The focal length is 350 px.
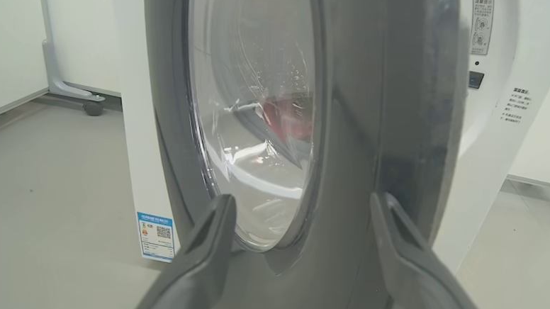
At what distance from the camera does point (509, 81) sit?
1.389 feet

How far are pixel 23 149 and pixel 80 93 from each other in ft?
1.038

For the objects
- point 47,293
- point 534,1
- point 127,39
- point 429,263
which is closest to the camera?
point 429,263

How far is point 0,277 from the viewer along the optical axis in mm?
633

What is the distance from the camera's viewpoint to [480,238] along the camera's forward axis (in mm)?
911

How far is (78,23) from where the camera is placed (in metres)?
1.141

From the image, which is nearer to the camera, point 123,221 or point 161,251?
point 161,251

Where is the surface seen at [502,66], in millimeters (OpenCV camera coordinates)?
(294, -114, 426)

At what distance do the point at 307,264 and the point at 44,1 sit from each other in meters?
1.323

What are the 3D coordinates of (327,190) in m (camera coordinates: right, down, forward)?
(0.021, 0.014, 0.133)

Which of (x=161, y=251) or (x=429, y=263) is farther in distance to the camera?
(x=161, y=251)

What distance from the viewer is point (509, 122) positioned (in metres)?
0.446

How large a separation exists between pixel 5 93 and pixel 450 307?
1.335m

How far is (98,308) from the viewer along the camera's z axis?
605 millimetres

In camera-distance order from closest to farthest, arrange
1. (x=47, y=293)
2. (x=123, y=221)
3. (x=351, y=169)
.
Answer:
(x=351, y=169)
(x=47, y=293)
(x=123, y=221)

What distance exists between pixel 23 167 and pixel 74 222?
11.29 inches

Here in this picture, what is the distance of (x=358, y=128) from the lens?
0.372 ft

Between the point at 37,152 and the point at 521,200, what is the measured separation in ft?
5.026

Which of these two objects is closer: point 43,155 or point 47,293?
point 47,293

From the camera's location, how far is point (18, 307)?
1.923ft

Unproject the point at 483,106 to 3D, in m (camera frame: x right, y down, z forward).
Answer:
(0.284, -0.065, 0.452)

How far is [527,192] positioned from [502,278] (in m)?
0.567

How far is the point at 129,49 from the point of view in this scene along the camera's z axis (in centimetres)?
50.1
